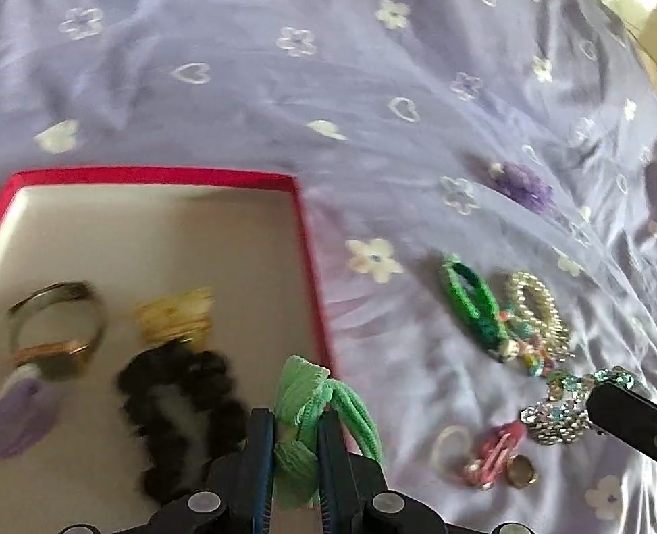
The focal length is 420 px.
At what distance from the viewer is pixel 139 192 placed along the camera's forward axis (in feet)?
0.897

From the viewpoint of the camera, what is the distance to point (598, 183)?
61.4cm

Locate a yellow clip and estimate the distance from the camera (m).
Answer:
(174,312), 0.202 m

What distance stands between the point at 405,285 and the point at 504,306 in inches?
3.82

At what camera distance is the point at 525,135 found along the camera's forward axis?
58.2 centimetres

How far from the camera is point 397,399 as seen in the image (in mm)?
235

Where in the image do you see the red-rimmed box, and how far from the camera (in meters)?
(306, 251), 0.253 meters

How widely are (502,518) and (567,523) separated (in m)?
0.059

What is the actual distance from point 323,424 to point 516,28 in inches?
24.71

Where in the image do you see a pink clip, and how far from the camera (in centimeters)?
(498, 447), 22.4 centimeters

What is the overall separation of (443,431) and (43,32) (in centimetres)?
50.6

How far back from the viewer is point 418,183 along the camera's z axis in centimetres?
38.3

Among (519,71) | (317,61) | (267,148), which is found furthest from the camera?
(519,71)

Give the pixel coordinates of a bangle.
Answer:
(55, 325)

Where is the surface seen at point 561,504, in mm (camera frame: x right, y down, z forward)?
(160, 150, 212)

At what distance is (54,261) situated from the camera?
0.735ft

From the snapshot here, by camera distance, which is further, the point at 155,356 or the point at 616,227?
the point at 616,227

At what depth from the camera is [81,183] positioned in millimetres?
257

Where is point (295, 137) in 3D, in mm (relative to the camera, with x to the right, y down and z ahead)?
(-28, -117, 361)

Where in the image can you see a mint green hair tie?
(312,413)

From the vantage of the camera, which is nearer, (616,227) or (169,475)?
(169,475)

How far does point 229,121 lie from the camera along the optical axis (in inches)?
13.66

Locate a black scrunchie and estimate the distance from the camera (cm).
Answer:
[177, 413], 17.7 cm
